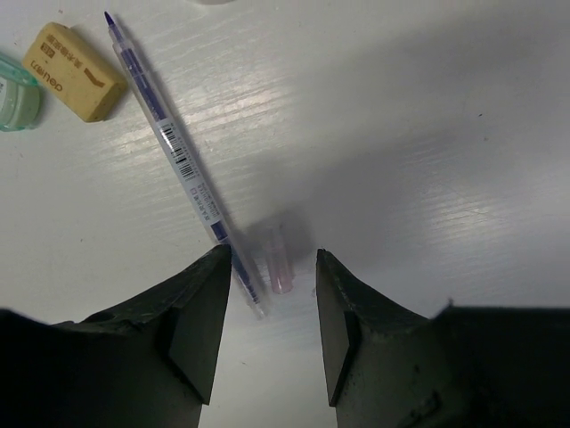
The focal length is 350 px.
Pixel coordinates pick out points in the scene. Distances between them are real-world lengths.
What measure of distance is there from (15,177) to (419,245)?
0.191 metres

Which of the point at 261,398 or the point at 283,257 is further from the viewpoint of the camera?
the point at 261,398

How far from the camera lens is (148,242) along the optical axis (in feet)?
0.552

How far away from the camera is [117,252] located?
0.171 m

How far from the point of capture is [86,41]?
142 millimetres

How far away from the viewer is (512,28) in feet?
0.425

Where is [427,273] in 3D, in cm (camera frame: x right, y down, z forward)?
(6.6, 2.6, 16.2)

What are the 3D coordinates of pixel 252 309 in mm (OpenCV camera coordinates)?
(-16, 46, 175)

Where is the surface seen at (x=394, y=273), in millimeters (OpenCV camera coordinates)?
(51, 26, 163)

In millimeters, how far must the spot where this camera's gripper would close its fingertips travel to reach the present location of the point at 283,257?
17

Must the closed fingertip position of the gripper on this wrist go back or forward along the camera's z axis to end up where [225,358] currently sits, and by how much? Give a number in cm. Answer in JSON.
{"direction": "forward", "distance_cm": 3.7}

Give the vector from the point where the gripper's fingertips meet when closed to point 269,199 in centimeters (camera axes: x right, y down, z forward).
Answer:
(-0.1, -2.5, 0.8)

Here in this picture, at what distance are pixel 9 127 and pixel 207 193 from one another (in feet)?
0.285

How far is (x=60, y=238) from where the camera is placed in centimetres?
17.1

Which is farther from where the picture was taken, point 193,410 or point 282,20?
point 282,20

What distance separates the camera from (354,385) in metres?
0.064

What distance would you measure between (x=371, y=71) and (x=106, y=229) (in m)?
0.139

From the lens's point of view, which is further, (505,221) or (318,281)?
(505,221)

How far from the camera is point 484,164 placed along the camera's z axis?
0.476 feet

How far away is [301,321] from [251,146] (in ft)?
0.292

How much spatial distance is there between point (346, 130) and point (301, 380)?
0.131 metres

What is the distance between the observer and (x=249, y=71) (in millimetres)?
141

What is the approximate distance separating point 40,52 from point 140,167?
56 millimetres

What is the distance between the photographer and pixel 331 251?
0.533ft

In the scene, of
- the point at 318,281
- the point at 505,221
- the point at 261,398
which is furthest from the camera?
the point at 261,398

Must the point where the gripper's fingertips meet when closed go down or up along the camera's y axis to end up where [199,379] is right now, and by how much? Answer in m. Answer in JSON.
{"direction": "down", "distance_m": 0.030}

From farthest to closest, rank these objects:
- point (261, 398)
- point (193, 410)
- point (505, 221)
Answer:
point (261, 398)
point (505, 221)
point (193, 410)
